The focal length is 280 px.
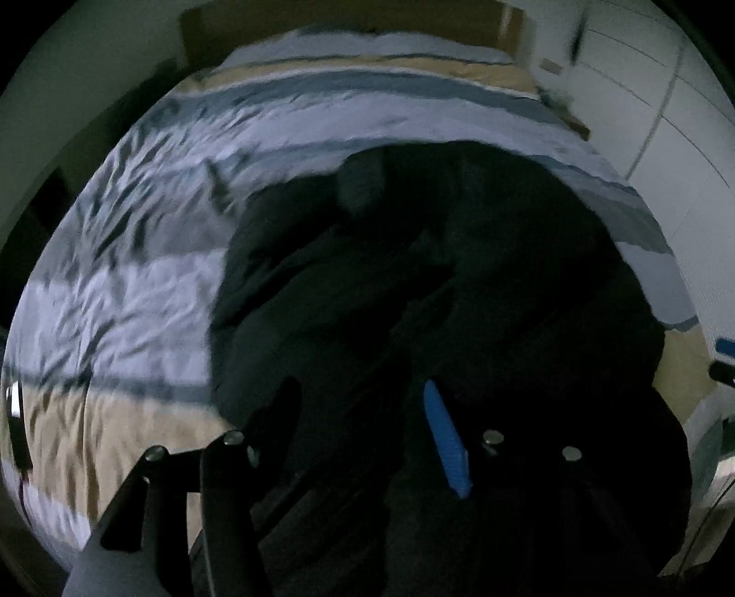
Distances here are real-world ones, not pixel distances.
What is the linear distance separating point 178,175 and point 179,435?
19.26 inches

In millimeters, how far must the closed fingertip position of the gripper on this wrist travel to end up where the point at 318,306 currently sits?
76

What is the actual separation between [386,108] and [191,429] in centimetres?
74.7

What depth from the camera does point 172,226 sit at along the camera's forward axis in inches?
14.05

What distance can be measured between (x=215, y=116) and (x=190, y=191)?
410 millimetres

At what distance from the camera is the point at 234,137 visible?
50.1cm

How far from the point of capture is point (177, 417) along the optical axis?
229mm

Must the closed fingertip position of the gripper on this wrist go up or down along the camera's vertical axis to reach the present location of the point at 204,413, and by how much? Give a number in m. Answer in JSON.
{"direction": "down", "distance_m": 0.068}

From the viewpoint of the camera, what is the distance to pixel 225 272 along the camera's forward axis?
0.804ft

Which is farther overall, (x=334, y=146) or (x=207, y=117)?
(x=207, y=117)

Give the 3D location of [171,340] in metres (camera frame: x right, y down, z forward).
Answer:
(-0.222, 0.035, 0.267)

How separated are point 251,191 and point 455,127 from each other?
47.7cm

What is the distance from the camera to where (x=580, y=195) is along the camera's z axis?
0.443 m

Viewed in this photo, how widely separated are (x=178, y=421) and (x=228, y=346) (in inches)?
4.78

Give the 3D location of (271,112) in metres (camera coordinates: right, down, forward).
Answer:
(-0.239, -0.501, 0.561)

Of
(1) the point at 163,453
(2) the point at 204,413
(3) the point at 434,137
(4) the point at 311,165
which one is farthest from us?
(3) the point at 434,137

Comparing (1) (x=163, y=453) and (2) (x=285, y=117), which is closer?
(1) (x=163, y=453)

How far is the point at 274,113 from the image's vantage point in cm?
55.5

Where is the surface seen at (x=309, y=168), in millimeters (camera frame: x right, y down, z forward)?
(-93, -237, 427)

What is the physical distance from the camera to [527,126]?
24.08 inches

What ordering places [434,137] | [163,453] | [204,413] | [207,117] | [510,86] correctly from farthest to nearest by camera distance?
[510,86], [207,117], [434,137], [204,413], [163,453]

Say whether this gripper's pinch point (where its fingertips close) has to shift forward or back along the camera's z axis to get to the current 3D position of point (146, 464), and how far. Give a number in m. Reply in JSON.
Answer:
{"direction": "back", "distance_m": 0.077}

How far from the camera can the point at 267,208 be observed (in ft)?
0.835

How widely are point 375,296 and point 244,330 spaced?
9.9cm

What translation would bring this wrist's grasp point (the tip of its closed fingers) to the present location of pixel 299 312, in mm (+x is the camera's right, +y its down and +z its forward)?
(-44, -33, 57)

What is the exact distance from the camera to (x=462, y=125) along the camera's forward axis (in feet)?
1.798
